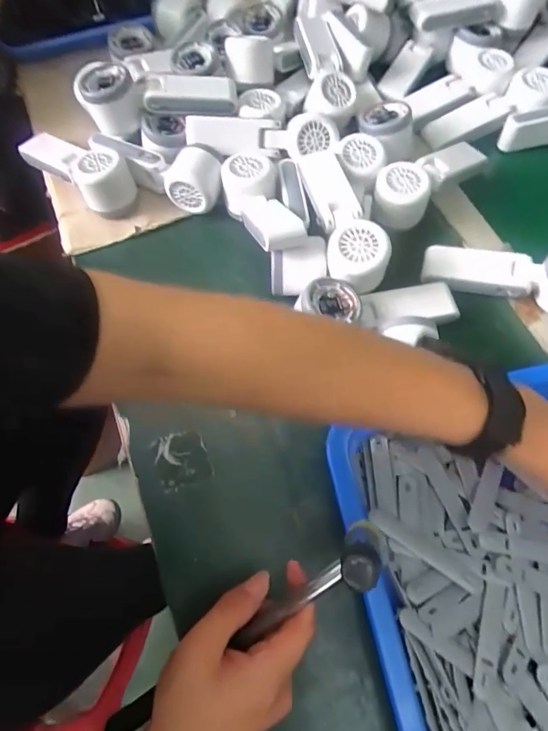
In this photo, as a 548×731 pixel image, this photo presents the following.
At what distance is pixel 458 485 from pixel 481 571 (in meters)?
0.067

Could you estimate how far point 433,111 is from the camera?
597mm

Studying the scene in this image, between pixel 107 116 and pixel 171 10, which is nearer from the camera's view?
pixel 107 116

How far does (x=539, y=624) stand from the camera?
33.6 centimetres

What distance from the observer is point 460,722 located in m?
0.315

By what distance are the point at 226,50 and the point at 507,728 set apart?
2.467ft

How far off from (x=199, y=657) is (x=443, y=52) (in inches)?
30.55

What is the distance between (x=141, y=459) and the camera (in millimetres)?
426

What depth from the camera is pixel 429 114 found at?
0.596 metres

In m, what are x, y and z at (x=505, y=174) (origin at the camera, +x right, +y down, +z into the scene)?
(0.318, -0.263, 0.636)

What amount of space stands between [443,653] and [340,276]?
12.33 inches

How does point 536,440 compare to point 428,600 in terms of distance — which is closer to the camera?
point 536,440

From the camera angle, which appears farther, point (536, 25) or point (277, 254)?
point (536, 25)

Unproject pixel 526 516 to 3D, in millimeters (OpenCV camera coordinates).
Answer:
(205, 123, 376)

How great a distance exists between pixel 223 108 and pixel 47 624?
0.692m

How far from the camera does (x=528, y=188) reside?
2.134ft

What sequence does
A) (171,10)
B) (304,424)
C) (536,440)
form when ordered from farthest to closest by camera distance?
(171,10), (304,424), (536,440)

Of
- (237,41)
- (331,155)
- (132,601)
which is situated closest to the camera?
(331,155)

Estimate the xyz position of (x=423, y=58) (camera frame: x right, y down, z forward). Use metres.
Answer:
(0.207, -0.427, 0.643)

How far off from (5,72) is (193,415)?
73.6cm

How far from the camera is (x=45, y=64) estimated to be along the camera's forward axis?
694mm

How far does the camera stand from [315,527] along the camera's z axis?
390 mm

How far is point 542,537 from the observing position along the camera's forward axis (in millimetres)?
369
